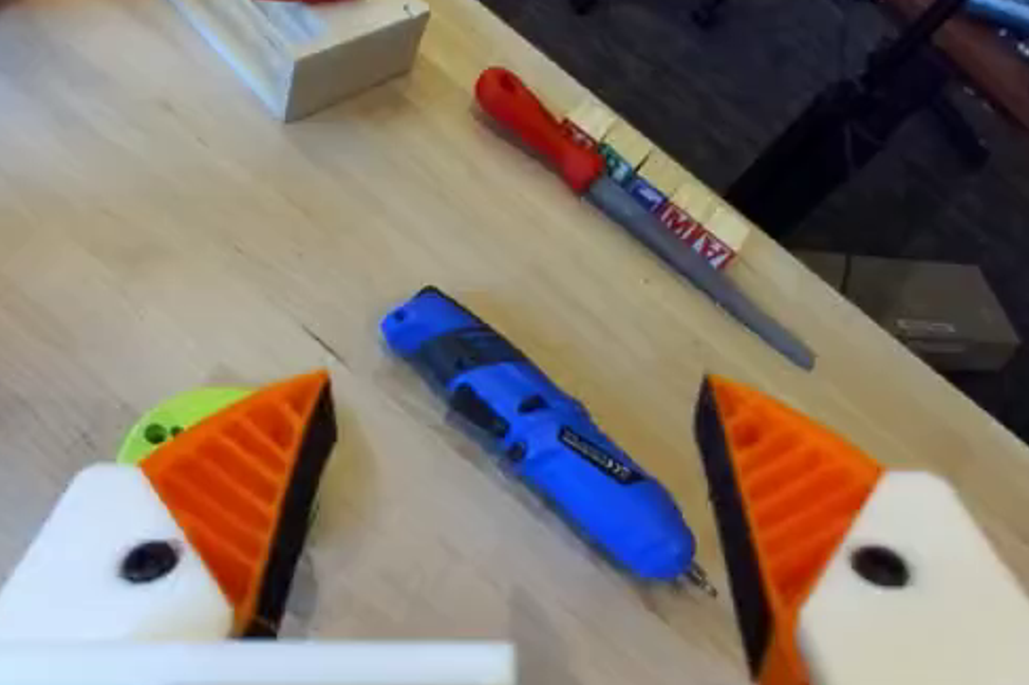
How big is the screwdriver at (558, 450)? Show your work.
Physical size ≈ 22.6 cm
Edges: (403, 303), (695, 581)
Apparent size = √((695 − 403)² + (581 − 303)²) = 403 px
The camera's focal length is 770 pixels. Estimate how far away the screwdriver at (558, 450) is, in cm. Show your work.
Depth = focal length × physical size ÷ apparent size = 770 × 22.6 ÷ 403 = 43.2 cm
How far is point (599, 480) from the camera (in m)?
0.394
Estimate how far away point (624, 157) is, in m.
0.540
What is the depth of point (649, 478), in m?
0.404
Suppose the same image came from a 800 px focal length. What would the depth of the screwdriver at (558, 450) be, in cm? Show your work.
Depth = focal length × physical size ÷ apparent size = 800 × 22.6 ÷ 403 = 44.9 cm
